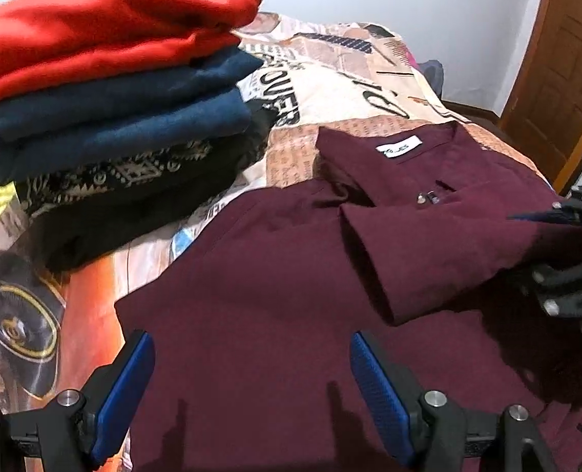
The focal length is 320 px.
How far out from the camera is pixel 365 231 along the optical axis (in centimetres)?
18.6

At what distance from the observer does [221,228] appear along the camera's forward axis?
243mm

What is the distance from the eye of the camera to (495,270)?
0.488 ft

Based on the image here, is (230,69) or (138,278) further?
(138,278)

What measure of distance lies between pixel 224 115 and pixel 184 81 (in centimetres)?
4.3

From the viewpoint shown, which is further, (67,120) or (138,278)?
(138,278)

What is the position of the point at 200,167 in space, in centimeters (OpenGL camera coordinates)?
(-8.2, 6.4, -27.8)

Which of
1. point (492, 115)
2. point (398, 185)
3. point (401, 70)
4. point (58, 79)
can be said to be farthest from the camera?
point (492, 115)

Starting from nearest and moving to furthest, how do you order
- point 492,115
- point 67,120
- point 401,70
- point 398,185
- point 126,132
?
point 67,120
point 126,132
point 398,185
point 401,70
point 492,115

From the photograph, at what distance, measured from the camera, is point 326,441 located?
0.421 ft

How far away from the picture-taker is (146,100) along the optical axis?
19.6 centimetres

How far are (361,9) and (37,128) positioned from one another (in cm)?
161.6

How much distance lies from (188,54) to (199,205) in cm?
15.0

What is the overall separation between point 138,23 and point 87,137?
0.092 m

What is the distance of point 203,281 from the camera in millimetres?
211

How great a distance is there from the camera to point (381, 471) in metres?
0.112

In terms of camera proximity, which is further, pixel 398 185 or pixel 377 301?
pixel 398 185

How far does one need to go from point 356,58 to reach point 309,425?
73.6 cm

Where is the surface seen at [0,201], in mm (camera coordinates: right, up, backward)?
(-334, 47, -248)

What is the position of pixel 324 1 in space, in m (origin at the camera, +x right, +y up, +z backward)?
(0.195, 1.116, -1.187)

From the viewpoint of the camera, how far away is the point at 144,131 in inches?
8.14

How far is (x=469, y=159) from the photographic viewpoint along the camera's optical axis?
280mm

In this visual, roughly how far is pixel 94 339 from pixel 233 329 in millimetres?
142
